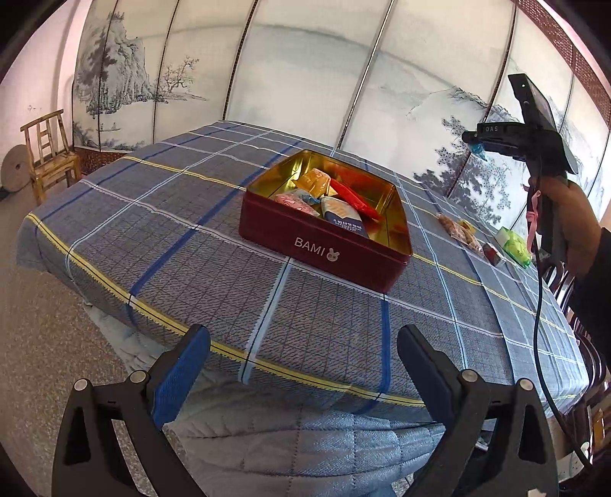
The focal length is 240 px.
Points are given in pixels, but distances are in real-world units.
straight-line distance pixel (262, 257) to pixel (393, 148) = 0.804 meters
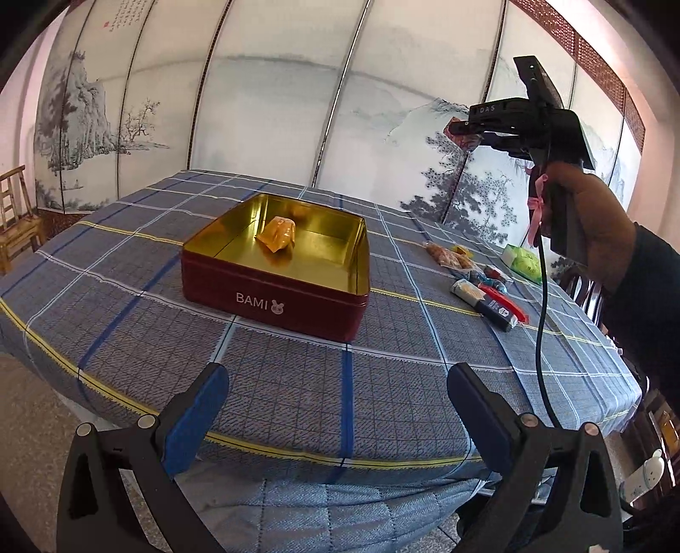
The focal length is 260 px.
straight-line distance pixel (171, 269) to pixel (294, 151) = 0.712 meters
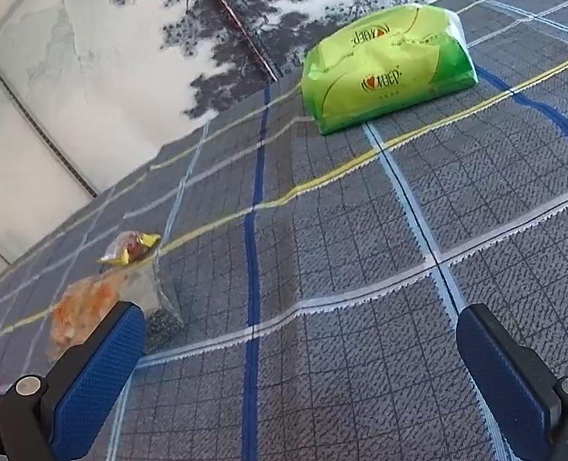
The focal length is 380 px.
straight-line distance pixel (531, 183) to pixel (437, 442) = 0.131 meters
